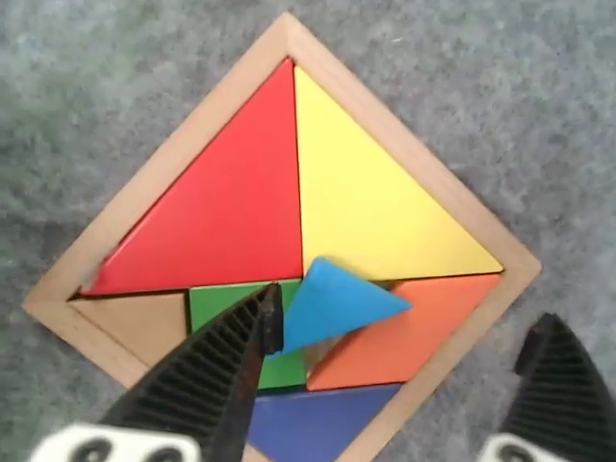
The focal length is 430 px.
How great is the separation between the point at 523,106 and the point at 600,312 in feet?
0.273

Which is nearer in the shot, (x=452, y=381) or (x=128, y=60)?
(x=128, y=60)

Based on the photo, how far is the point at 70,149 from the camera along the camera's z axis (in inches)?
5.35

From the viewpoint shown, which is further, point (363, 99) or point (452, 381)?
point (452, 381)

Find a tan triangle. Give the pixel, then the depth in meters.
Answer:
(145,322), 0.135 meters

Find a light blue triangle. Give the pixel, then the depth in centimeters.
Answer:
[332, 299], 13.5 centimeters

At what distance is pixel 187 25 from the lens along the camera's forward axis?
137 mm

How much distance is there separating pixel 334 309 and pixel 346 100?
0.215 feet

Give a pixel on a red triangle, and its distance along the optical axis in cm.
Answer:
(222, 202), 13.3 cm

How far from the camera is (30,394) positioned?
14.2 cm

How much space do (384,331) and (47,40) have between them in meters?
0.140

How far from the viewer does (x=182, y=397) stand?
8.5cm

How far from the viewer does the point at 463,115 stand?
152 millimetres

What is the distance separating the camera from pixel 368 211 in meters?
0.140

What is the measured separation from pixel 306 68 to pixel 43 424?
0.144 meters

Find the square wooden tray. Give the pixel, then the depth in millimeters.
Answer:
(419, 166), 141 millimeters

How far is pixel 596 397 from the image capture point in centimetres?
8.4

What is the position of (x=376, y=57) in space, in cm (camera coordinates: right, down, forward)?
(1.9, -5.8, 14.6)

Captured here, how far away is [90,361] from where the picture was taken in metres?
0.143

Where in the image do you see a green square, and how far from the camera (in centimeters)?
(217, 299), 13.5 centimeters

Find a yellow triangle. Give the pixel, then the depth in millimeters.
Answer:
(371, 192), 139 millimeters

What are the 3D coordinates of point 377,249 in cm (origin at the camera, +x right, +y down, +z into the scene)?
(1.9, 0.6, 14.2)
